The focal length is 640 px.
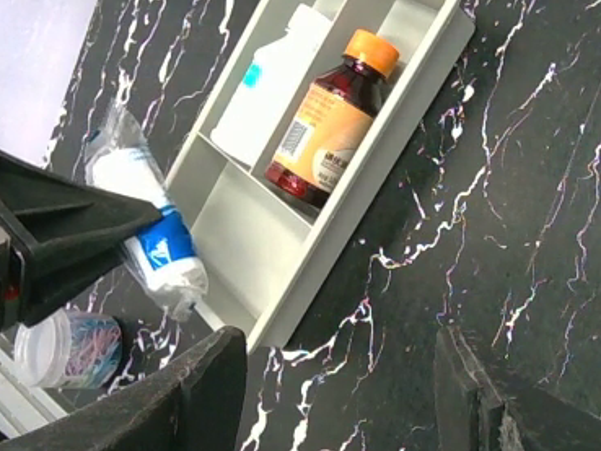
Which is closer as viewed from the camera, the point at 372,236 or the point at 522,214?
the point at 522,214

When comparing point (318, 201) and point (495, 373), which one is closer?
point (495, 373)

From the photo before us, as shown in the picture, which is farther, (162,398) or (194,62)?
(194,62)

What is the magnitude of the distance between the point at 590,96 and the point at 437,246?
106 millimetres

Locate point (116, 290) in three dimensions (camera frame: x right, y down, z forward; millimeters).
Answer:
(-145, 52, 526)

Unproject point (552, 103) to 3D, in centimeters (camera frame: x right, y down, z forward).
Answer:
(12.5, -6.1, 31.0)

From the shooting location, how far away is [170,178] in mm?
451

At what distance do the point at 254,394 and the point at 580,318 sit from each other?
20.9 cm

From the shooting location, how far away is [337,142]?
35.3cm

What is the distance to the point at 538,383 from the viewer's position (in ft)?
0.928

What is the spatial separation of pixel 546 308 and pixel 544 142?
0.271ft

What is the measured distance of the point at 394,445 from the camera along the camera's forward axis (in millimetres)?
326

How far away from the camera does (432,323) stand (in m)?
0.328

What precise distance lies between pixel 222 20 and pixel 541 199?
305 mm

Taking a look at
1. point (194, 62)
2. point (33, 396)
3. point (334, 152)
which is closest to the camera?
point (334, 152)

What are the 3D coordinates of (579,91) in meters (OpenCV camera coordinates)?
(0.135, -0.065, 0.302)

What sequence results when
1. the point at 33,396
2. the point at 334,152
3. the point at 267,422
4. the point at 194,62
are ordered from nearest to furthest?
the point at 334,152, the point at 267,422, the point at 194,62, the point at 33,396

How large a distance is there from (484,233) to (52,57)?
496 mm

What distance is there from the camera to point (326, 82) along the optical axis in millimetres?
358

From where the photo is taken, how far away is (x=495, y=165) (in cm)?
32.4

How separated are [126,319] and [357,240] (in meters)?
0.224

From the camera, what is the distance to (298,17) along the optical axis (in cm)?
39.1

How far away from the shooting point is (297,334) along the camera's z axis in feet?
1.275
